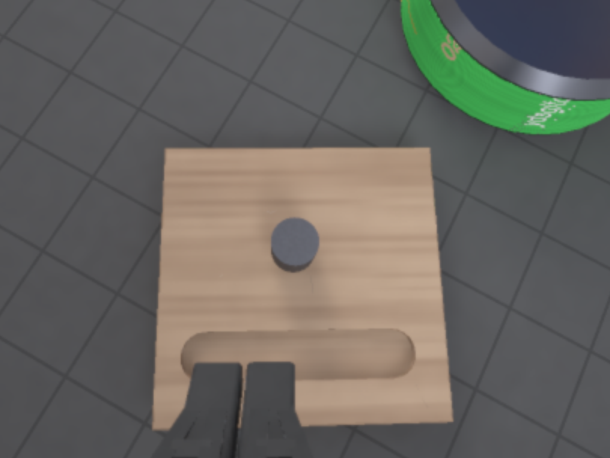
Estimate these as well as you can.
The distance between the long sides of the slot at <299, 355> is 1.3 centimeters.
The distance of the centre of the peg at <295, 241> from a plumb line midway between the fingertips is 3.3 centimeters.
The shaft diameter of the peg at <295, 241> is 1.2 centimeters.
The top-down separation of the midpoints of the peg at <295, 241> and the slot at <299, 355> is 2.8 centimeters.
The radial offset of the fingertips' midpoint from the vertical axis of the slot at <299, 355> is 1.3 centimeters.
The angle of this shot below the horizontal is 78 deg.
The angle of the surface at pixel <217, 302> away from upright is 90 deg.
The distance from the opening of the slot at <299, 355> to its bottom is 0.3 centimeters.
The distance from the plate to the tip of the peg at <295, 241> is 1.5 centimeters.
